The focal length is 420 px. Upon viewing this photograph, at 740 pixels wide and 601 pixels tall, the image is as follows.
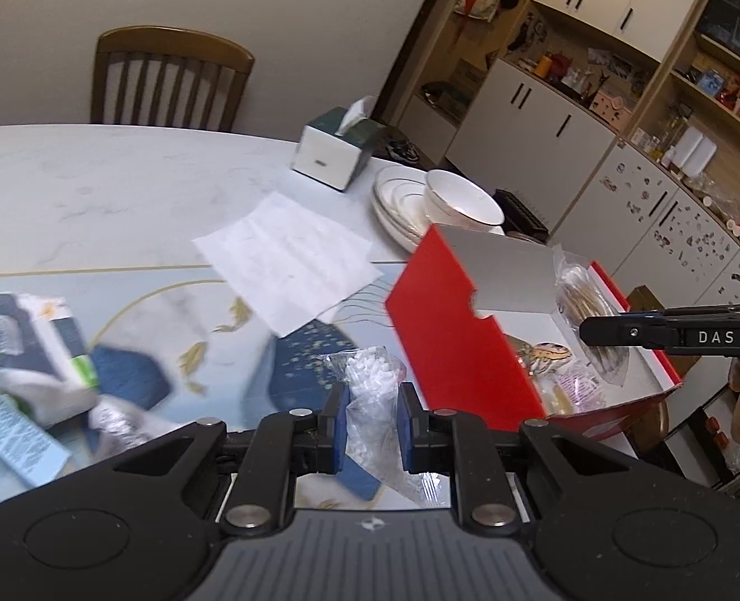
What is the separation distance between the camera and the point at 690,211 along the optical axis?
4.762 ft

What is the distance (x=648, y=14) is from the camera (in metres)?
1.392

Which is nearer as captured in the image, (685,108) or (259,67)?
(259,67)

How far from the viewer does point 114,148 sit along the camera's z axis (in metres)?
0.452

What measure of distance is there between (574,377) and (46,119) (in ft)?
4.503

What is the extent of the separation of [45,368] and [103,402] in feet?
0.164

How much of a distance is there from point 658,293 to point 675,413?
0.566 m

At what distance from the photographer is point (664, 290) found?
1578 millimetres

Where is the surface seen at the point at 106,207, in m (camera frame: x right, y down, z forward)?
(-0.280, -0.098, 0.376)

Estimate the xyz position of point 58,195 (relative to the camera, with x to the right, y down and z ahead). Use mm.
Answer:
(-340, -113, 356)

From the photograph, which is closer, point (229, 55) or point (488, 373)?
point (488, 373)

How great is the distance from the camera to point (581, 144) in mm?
1886

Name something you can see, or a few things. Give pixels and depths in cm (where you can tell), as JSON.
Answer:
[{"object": "red box", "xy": [444, 334], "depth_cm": 35.5}, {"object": "bowl", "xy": [461, 199]}, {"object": "chair", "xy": [172, 43], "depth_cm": 87.6}, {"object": "leaflet", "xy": [18, 440]}, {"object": "white paper sheet", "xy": [287, 261], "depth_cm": 42.8}, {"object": "tissue box", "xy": [332, 154], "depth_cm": 55.0}]

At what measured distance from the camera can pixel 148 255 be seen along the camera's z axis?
359 millimetres

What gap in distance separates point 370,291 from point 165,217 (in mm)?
237

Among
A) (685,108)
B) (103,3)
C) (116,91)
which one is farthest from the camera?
(685,108)

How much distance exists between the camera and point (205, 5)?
2.848 ft

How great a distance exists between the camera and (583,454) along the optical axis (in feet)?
0.263
